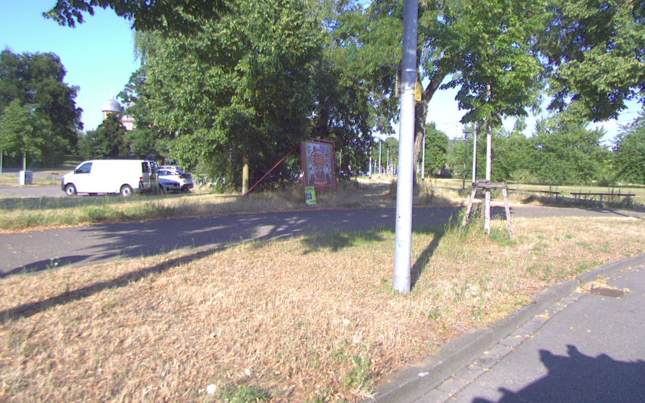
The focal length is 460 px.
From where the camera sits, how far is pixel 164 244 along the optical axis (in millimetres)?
7973

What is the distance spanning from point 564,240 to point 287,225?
624 cm

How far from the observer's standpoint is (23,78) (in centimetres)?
6401

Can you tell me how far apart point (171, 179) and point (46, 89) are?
48.4m

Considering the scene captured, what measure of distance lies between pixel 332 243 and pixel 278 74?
7092 millimetres

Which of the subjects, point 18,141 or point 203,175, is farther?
point 18,141

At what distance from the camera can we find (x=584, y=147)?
5838 centimetres

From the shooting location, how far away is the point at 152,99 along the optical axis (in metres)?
16.2

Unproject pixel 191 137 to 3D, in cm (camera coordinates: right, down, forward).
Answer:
(-442, -208, 1532)

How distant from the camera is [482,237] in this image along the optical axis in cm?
949

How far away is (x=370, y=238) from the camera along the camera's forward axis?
30.0 ft

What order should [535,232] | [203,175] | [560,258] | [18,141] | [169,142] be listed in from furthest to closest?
1. [18,141]
2. [203,175]
3. [169,142]
4. [535,232]
5. [560,258]

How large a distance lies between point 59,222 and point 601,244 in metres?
11.3

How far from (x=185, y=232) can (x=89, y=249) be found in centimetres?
232

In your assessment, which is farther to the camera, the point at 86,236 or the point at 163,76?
the point at 163,76

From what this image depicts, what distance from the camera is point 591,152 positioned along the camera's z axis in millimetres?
58047

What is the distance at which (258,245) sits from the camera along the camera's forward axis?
8.06 m

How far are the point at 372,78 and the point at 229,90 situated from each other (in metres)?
8.82

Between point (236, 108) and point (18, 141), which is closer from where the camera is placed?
point (236, 108)

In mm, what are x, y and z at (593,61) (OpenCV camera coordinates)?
(10216, -5106, 17469)

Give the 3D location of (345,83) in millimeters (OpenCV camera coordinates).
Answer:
(1080, -5489, 21961)

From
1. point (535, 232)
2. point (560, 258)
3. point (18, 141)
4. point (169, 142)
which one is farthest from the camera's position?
point (18, 141)

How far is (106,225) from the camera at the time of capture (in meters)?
9.60
